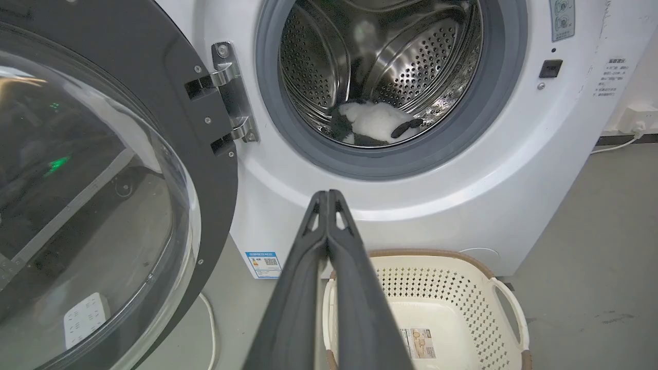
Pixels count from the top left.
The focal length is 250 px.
[request] Which is closest to the camera between point (248, 99) and point (432, 304)?
[reply] point (248, 99)
[request] Please report how much more distance separates the camera from point (473, 194) than from point (205, 262).
[reply] 2.4 inches
[request] How far is point (351, 116) beyond point (514, 98) as seen from the camera?
[reply] 10.0 inches
[request] At what distance from the camera does point (596, 333) appear?
[reply] 18.4 inches
